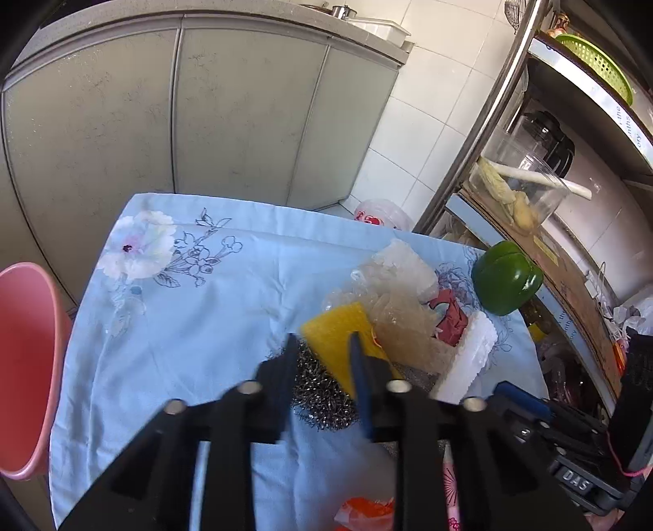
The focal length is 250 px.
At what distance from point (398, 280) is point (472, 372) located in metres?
0.095

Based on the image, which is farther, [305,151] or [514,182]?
[305,151]

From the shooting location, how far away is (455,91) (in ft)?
1.933

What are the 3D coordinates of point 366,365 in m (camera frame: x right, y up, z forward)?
(0.016, -0.034, 0.093)

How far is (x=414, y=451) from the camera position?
0.167ft

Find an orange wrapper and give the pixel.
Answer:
(363, 511)

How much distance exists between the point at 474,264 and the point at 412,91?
2.548 feet

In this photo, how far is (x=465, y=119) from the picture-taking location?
0.622 meters

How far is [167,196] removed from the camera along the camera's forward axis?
0.731ft

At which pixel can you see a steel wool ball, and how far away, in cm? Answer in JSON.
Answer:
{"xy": [318, 392], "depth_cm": 13.3}

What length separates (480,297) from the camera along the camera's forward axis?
0.274 m

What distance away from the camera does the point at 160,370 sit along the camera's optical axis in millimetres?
137

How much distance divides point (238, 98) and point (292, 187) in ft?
1.335

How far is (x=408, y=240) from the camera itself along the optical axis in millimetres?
286

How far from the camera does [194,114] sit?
1.342 ft

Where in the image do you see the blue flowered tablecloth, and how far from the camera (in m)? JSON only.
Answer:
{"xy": [183, 327], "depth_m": 0.162}

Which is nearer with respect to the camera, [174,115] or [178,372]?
[178,372]

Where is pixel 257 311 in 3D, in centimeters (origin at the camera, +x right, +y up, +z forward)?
(-5.2, -2.6, 18.9)

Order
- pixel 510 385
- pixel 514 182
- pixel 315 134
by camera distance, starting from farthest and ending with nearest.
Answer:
pixel 315 134
pixel 514 182
pixel 510 385

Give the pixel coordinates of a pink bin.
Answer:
(24,368)

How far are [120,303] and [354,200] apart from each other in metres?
1.097

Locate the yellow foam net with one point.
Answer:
(334, 331)

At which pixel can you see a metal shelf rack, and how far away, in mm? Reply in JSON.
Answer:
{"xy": [481, 135], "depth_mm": 338}
